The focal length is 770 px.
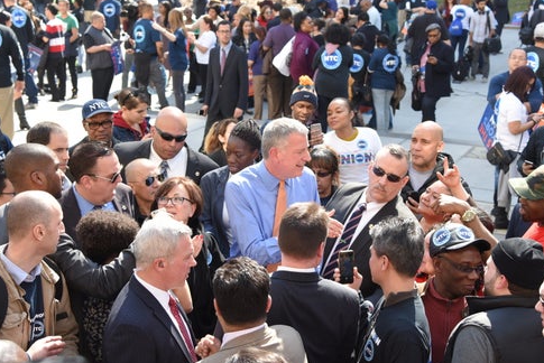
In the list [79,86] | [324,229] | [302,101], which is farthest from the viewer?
[79,86]

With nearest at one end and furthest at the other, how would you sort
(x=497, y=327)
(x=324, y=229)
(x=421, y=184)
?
(x=497, y=327) → (x=324, y=229) → (x=421, y=184)

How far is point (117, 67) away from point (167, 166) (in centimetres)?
723

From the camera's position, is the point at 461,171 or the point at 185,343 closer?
the point at 185,343

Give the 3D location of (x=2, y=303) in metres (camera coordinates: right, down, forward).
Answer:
(-1.25, 0.57, 3.61)

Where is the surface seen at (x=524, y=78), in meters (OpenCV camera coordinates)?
(2.60, -1.06, 7.88)

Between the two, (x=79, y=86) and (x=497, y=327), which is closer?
(x=497, y=327)

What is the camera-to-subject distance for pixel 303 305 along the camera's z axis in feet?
12.3

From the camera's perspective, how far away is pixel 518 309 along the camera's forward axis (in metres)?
3.34

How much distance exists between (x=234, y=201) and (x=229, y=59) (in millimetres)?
5532

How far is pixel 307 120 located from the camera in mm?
7921

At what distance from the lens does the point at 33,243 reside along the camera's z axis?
144 inches

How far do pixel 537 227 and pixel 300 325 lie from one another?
6.00 feet

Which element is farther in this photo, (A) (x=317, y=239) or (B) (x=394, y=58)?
(B) (x=394, y=58)

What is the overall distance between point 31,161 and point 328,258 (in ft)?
6.49

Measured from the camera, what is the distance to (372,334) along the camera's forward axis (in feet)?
11.8

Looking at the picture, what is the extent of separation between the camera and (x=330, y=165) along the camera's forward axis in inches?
243

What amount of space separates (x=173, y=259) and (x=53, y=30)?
11107mm

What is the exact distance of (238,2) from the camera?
17529 mm

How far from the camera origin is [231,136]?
604 centimetres

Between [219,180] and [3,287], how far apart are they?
237 cm

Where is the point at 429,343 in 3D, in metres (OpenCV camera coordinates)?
(0.72, 0.75, 3.55)

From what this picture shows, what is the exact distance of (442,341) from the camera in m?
3.99
